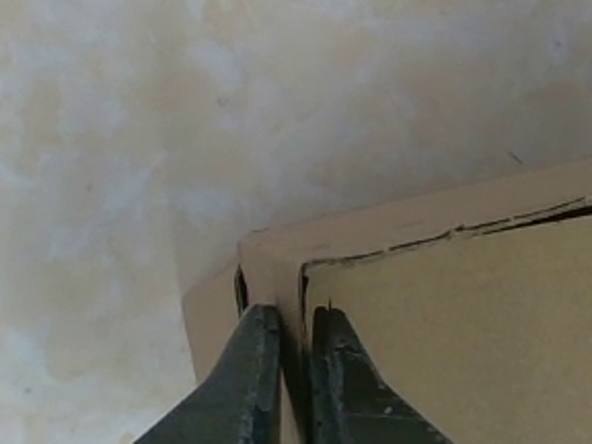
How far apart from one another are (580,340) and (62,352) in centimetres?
22.0

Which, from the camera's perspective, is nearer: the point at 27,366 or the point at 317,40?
the point at 27,366

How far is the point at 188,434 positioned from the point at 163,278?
26.2 centimetres

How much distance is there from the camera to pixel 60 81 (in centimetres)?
34.9

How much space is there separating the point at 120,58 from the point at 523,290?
0.225 meters

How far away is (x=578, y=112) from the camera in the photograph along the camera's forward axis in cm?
39.3

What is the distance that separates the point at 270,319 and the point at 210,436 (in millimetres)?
49

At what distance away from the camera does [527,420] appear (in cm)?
17.7

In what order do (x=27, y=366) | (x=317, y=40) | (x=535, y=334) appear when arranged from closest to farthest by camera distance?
(x=535, y=334), (x=27, y=366), (x=317, y=40)

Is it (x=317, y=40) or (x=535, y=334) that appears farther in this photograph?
(x=317, y=40)

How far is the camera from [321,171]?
36.7 centimetres

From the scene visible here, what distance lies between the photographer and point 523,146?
1.271ft

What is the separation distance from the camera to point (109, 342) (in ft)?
1.133

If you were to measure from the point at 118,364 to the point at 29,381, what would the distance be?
33 millimetres

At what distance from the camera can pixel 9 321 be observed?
338 mm

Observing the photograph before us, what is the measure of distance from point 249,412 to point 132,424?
25.9 cm

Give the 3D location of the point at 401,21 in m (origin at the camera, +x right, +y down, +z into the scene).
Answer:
(0.045, -0.086, 0.380)

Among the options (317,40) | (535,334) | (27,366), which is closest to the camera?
(535,334)

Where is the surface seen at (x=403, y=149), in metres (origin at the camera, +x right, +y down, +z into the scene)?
(0.045, -0.031, 0.376)

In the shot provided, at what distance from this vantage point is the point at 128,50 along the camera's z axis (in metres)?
0.355

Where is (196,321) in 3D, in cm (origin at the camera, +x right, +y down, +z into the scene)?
(-3.9, 3.8, 34.4)

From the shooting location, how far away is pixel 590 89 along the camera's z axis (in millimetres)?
395
